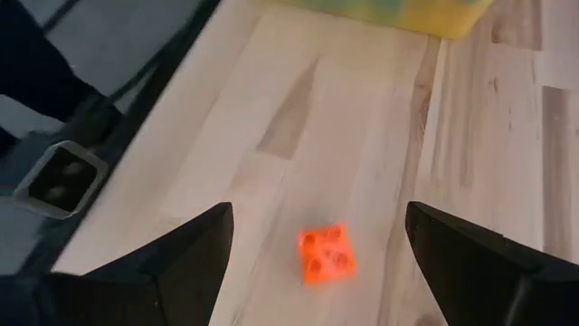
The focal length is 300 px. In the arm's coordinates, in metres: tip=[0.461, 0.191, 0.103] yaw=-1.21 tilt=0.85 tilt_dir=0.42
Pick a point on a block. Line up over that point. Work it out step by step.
Block: at (325, 254)
Spot straight below the gripper: (321, 255)
Offset right in the picture: about 0.002 m
Offset up in the picture: about 0.002 m
Picture right, in the arm's axes = (cos(yaw), sin(yaw)) = (cos(-1.21), sin(-1.21)) = (0.353, -0.936)
Picture up, in the arm's axes = (-sin(yaw), cos(yaw)) = (0.936, 0.353)
Move = offset right * picture right + offset up * picture up = 0.002 * (0.353, -0.936) + 0.002 * (0.936, 0.353) = (0.003, -0.001) m
Target = tip + move = (0.461, 0.191) + (0.003, -0.001) = (0.464, 0.190) m
Length of the move = sqrt(0.003^2 + (-0.001)^2) = 0.003 m
Lined up before moving (within 0.02 m)? 0.003 < 0.02, so yes
